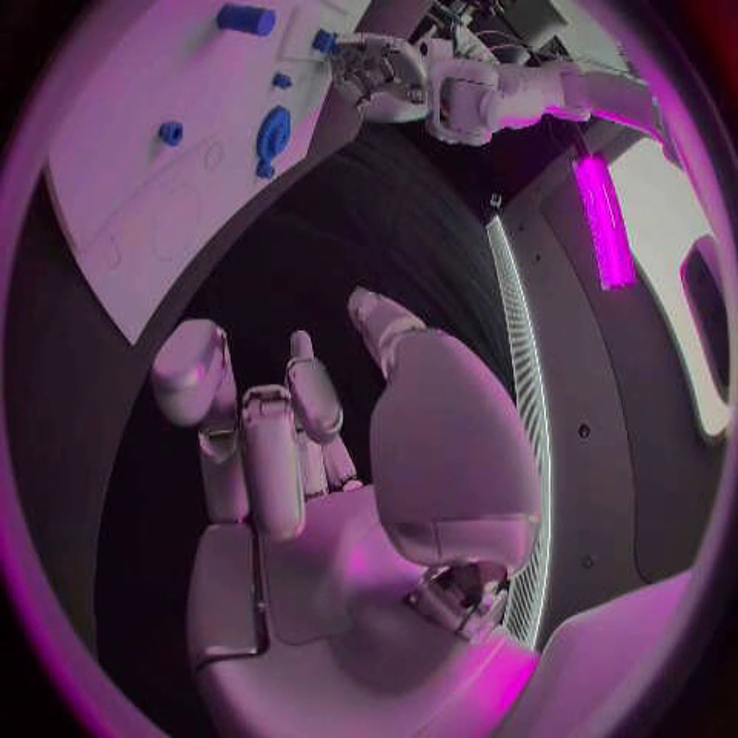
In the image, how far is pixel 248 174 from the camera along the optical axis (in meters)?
0.20

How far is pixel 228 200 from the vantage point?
18.8 centimetres

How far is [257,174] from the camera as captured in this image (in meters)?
0.21

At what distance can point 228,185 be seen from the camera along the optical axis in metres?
0.17

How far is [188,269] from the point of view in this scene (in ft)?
0.62

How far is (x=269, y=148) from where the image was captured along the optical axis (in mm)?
185

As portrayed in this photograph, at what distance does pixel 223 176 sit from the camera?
0.509 ft

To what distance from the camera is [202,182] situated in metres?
0.13
